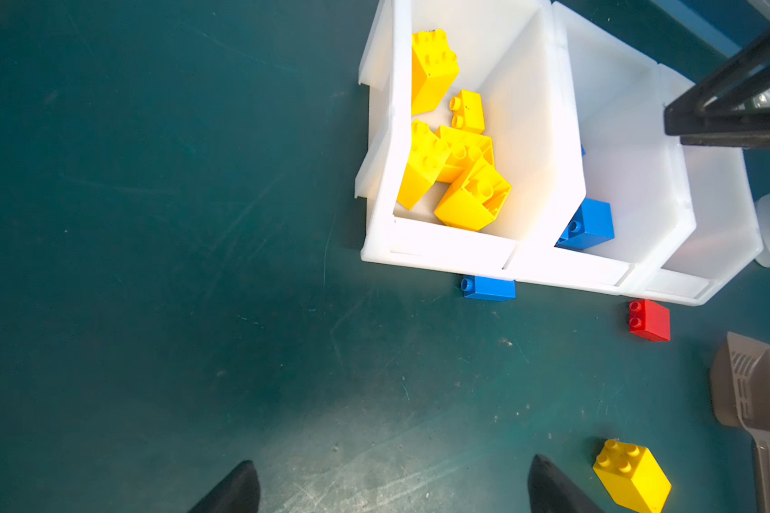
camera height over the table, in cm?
19.8 cm
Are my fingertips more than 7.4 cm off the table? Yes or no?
yes
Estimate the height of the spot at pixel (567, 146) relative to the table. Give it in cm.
7.8 cm
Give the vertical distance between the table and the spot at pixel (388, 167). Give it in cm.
6.8 cm
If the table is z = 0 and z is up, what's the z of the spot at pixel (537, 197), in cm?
6.0 cm
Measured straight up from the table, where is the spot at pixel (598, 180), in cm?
2.4 cm
